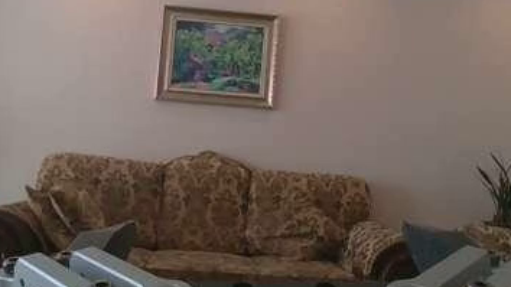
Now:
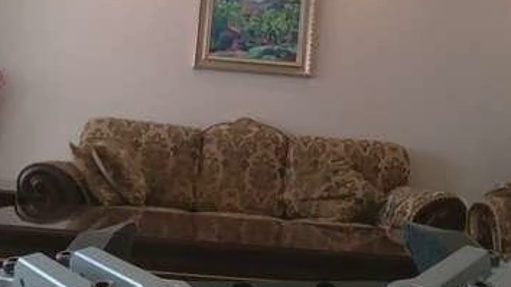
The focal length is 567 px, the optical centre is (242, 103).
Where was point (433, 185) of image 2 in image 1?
[394, 224]
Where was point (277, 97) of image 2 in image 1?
[240, 129]
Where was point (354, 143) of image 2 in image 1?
[316, 178]
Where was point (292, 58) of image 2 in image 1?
[255, 89]
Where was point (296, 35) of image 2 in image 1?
[259, 66]
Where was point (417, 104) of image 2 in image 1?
[379, 136]
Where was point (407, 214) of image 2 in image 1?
[368, 256]
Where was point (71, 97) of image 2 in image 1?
[29, 130]
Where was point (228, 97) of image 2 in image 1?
[191, 129]
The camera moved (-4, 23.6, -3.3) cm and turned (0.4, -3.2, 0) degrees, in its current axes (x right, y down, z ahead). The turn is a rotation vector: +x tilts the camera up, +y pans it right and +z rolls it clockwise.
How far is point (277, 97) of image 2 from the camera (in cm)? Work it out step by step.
Same point in image 1: (240, 129)
Lens distortion: small
Corrected for the turn = (240, 129) rotated by (-0.4, 3.2, 0) degrees = (272, 133)
Disparity in y = 133 − 97 = 36 px
Pixels from centre = 133 − 103 = 30 px
Depth = (focal length × move down − pixels from centre × move ahead) ÷ disparity = (567 × 23.6 − 30 × (-3.3)) ÷ 36 = (13381.2 − (-99)) ÷ 36 = 13480.2 ÷ 36 = 374.5 cm
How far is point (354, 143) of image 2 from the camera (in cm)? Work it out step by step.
Same point in image 1: (316, 178)
Lens distortion: small
Corrected for the turn = (316, 178) rotated by (-0.4, 3.2, 0) degrees = (349, 183)
Disparity in y = 183 − 143 = 40 px
Pixels from centre = 183 − 103 = 80 px
Depth = (focal length × move down − pixels from centre × move ahead) ÷ disparity = (567 × 23.6 − 80 × (-3.3)) ÷ 40 = (13381.2 − (-264)) ÷ 40 = 13645.2 ÷ 40 = 341.1 cm
